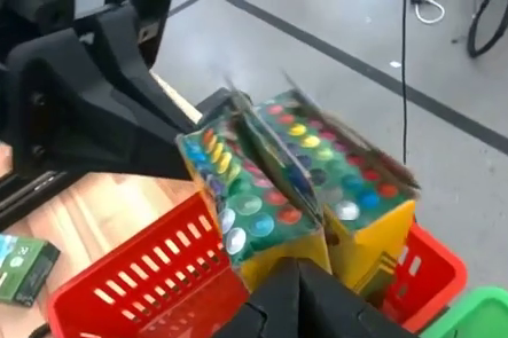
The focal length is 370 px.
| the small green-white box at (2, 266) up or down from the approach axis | down |
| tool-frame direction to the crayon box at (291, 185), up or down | up |
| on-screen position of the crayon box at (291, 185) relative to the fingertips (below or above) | above |
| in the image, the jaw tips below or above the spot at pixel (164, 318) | above |
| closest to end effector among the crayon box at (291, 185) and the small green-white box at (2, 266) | crayon box |
